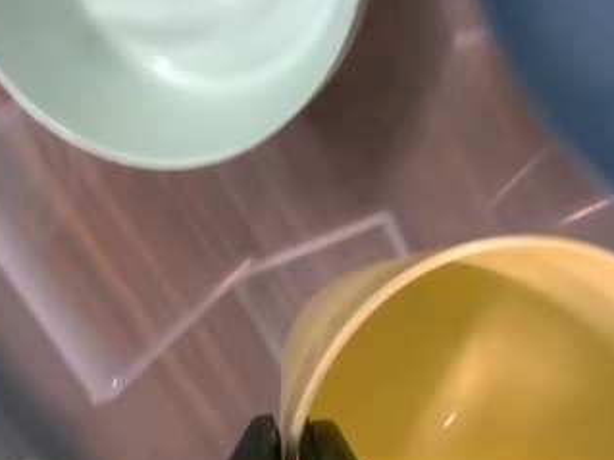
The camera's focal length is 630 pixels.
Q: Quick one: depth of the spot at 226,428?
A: 31.4 centimetres
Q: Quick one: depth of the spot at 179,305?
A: 28.9 centimetres
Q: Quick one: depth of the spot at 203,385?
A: 30.6 centimetres
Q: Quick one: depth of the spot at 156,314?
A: 29.5 centimetres
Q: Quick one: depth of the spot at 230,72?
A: 21.0 centimetres
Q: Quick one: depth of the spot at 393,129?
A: 22.9 centimetres
